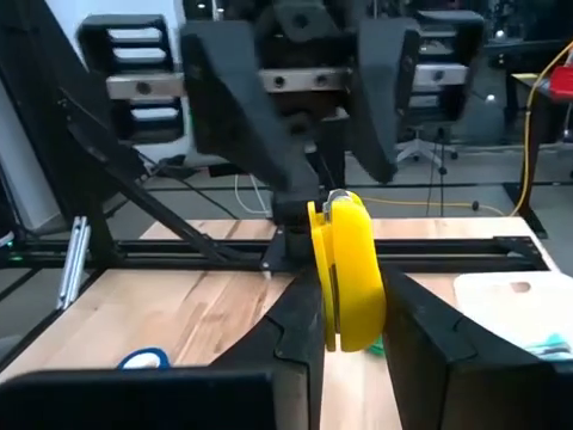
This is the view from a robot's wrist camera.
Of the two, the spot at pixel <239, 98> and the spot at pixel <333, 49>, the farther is the spot at pixel <333, 49>.
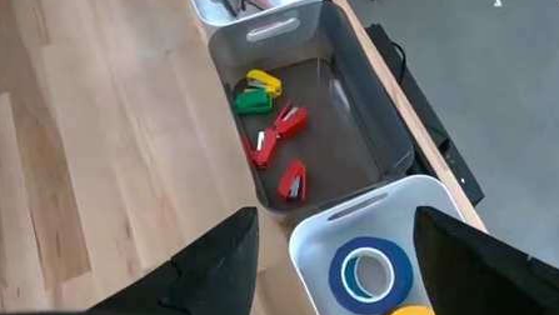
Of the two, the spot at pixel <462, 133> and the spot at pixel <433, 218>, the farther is the spot at pixel <462, 133>.
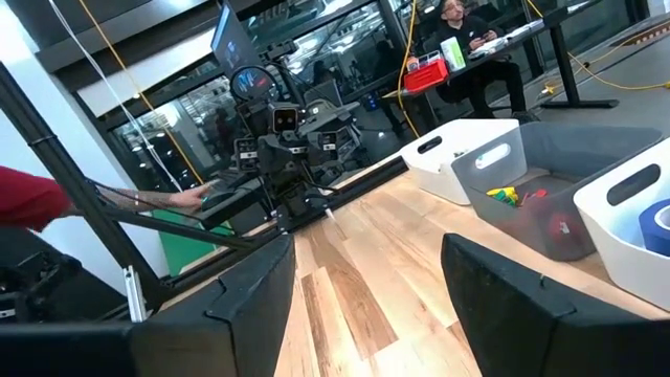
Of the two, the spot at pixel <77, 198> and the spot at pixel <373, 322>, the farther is the spot at pixel <77, 198>.
